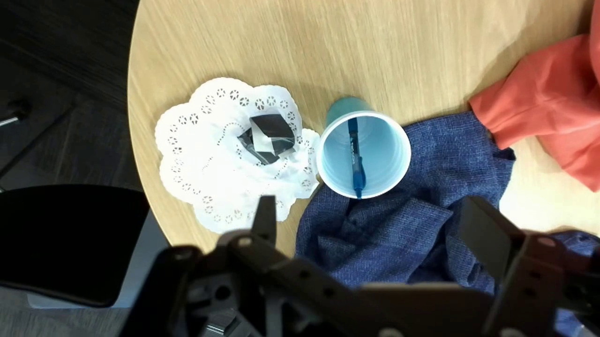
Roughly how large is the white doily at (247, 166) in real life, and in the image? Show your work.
Physical size: about 20.2 cm
Edges: (193, 94), (285, 218)
Size in the image = sqrt((285 - 193)^2 + (218 - 94)^2) = 154 px
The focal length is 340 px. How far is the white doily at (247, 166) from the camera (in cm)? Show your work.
Distance from the camera = focal length * physical size / size in the image = 340 * 20.2 / 154 = 44.6 cm
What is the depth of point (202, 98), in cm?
43.5
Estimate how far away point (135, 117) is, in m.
0.448
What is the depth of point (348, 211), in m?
0.478
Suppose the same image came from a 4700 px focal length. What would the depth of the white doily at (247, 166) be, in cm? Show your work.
Distance from the camera = focal length * physical size / size in the image = 4700 * 20.2 / 154 = 616.5 cm
